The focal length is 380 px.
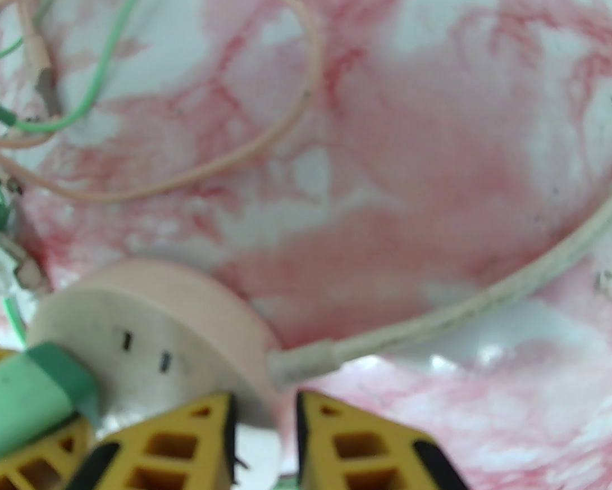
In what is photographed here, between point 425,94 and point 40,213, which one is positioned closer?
point 425,94

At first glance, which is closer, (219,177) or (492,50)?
(492,50)

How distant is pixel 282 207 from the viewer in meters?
0.106

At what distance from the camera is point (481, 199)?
9.0cm

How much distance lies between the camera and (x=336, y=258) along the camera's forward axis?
106mm

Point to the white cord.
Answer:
[493,290]

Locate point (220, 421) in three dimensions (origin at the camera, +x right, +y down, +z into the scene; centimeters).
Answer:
(-1.8, 3.9, 7.4)

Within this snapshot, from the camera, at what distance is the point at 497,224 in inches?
3.56

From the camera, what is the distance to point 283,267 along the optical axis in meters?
0.111

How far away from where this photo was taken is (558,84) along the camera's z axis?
0.074 meters

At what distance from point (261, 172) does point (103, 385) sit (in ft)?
0.267

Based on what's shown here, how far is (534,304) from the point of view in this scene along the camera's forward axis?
3.64 inches

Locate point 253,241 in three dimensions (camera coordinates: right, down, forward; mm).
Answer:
(-16, -1, 111)

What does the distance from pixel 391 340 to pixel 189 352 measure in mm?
55

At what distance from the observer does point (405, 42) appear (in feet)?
0.276

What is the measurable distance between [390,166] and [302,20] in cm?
4.7

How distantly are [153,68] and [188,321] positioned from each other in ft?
0.264

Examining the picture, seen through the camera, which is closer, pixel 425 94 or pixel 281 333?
pixel 425 94
